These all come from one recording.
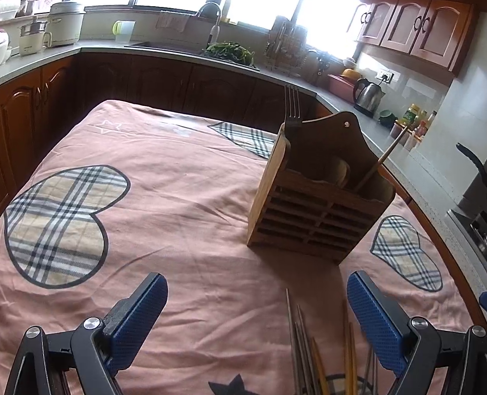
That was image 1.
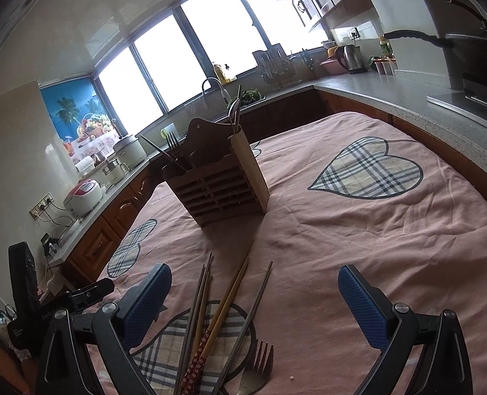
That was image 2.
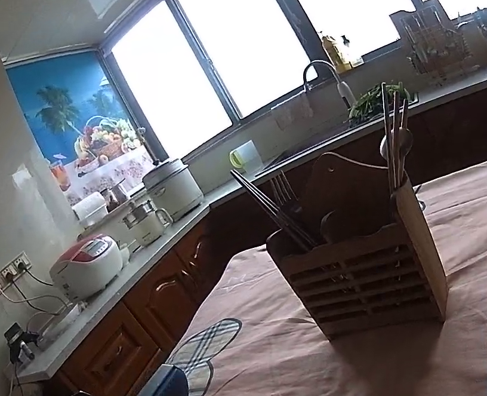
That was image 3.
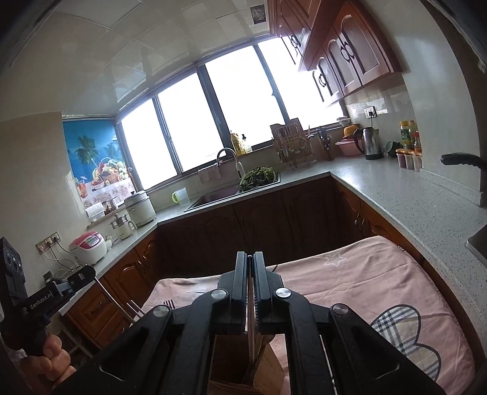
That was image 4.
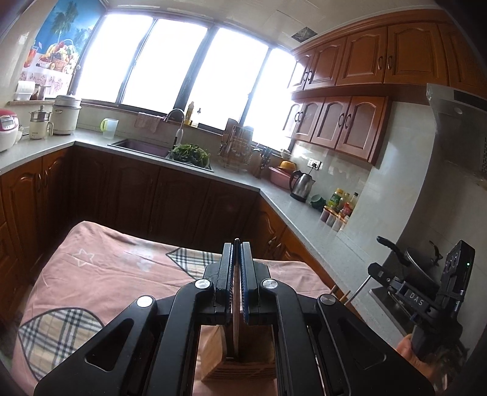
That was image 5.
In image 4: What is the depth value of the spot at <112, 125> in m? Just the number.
1.833
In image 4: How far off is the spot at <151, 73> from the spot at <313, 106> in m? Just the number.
1.762
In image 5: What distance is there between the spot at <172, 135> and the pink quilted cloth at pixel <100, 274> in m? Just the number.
1.454
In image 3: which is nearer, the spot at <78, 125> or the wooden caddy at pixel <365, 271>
wooden caddy at pixel <365, 271>
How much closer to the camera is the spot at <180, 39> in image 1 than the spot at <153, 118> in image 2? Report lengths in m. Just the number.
0.698
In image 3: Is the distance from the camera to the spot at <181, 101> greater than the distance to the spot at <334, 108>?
yes
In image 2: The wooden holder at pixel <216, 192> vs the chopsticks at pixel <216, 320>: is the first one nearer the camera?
no
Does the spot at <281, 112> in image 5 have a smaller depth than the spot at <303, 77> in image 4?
no
